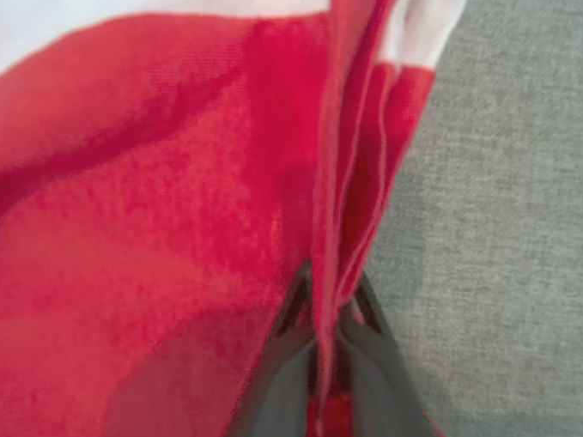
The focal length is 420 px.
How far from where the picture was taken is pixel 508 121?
3.90 inches

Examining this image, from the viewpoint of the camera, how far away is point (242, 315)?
99mm

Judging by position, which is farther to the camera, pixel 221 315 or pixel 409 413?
pixel 221 315

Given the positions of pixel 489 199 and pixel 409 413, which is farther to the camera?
pixel 489 199

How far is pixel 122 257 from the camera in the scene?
0.10 m

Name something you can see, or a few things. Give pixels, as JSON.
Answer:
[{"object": "leg hem", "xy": [377, 178]}]

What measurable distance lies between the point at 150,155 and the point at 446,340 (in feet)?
0.27

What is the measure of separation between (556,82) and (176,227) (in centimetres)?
9.7

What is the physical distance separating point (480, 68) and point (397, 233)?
0.04 m

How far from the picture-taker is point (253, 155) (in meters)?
0.10

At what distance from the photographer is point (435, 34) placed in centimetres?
9.8

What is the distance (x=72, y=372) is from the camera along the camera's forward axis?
0.325ft

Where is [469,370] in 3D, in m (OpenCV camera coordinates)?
(0.043, 0.037, 0.099)

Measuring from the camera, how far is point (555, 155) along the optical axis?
9.8 cm

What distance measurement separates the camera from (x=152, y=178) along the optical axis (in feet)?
0.33

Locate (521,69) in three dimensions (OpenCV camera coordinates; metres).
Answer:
(0.055, -0.036, 0.099)

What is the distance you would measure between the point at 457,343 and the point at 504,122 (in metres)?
0.05
